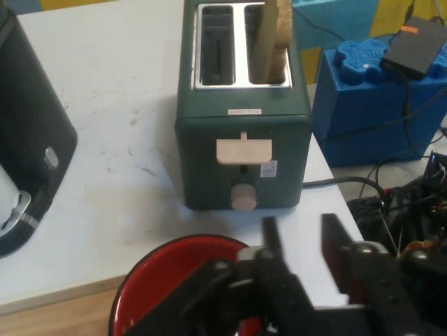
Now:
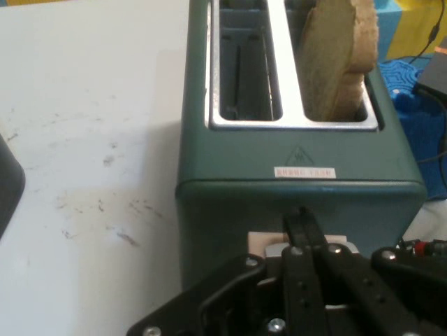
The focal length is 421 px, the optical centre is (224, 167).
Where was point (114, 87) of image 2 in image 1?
[133, 70]
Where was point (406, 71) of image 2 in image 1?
[376, 48]
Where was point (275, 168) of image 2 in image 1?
[228, 110]
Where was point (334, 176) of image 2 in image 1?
[260, 113]
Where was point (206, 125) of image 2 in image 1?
[191, 89]
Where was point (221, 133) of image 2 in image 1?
[200, 92]
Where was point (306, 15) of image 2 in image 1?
[259, 16]
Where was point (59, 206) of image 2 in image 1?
[101, 152]
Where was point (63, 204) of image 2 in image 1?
[104, 151]
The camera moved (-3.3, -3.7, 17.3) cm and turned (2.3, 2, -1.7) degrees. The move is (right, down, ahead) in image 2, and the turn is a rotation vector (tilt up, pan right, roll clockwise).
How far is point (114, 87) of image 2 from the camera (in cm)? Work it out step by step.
In image 1: (133, 70)
Lens distortion: small
Corrected for the turn = (133, 70) rotated by (-2.3, -2, 1.7) degrees = (121, 84)
Shift in x = 121 - 114 = 7 px, too small to triangulate
Depth by eye ≈ 48.4 cm
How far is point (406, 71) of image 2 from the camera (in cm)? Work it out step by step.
In image 1: (376, 48)
Lens distortion: small
Corrected for the turn = (376, 48) rotated by (-2.3, -2, 1.7) degrees = (361, 72)
Shift in x = 361 - 406 = -45 px
Pixels from centre = 361 - 224 = 137 px
Depth = (focal length * move right - pixels from centre * move ahead) / shift = (421 * (-3.3) - 137 * 17.3) / (-45) = (-1389.3 - 2370.1) / (-45) = -3759.4 / (-45) = 83.5 cm
